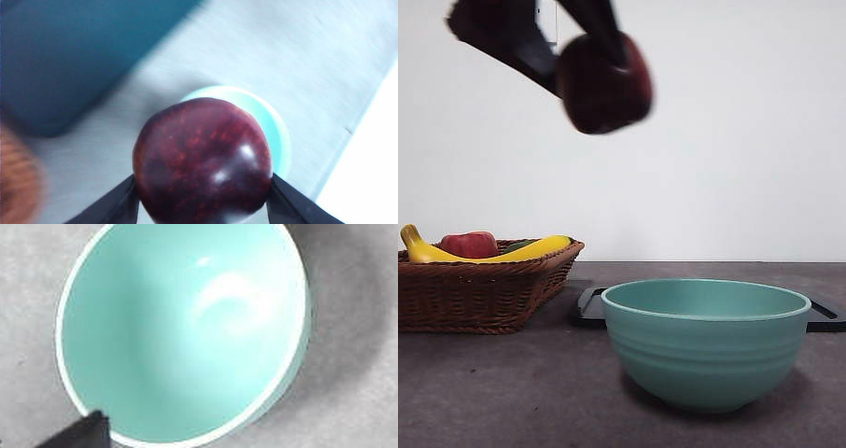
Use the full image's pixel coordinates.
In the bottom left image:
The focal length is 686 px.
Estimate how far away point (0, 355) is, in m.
0.390
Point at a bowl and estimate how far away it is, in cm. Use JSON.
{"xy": [185, 316], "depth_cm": 34.0}
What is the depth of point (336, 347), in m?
0.330
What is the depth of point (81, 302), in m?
0.296
